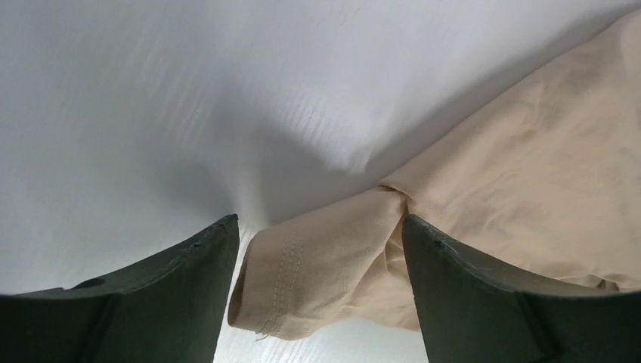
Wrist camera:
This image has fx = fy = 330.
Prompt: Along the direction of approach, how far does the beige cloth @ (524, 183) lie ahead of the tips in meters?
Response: 0.050 m

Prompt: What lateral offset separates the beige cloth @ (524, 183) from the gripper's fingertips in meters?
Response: Right by 0.131 m

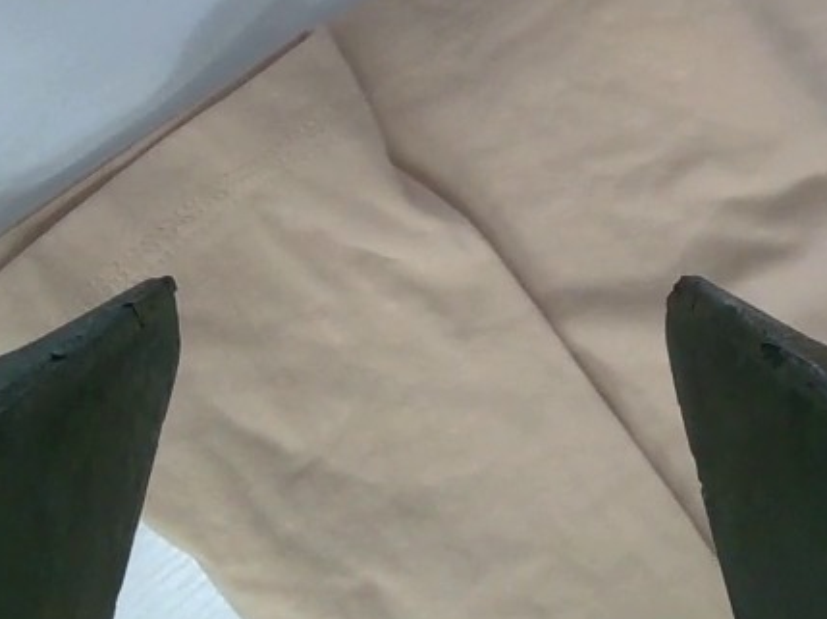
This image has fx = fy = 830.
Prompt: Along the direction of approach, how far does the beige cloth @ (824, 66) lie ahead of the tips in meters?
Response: 0.101 m

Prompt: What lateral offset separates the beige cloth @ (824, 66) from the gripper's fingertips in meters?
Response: Right by 0.116 m

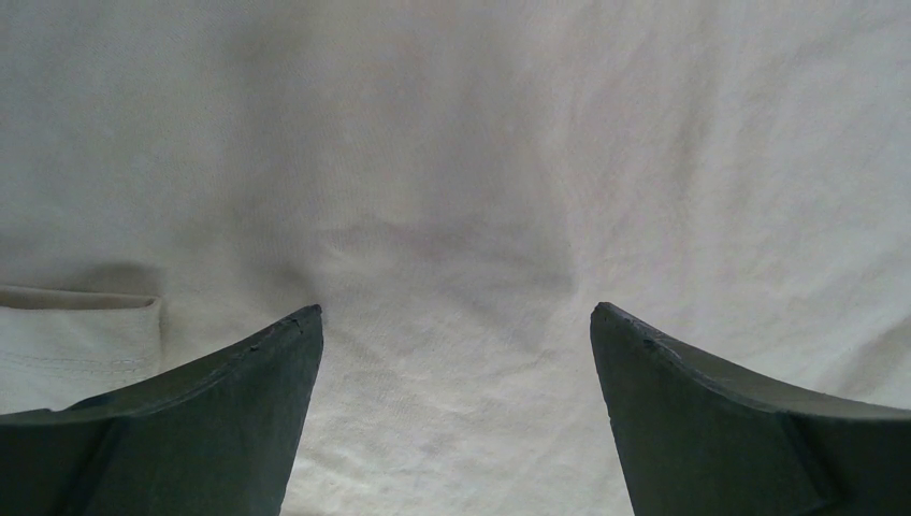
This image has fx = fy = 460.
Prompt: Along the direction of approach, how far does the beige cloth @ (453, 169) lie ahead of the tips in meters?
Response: 0.034 m

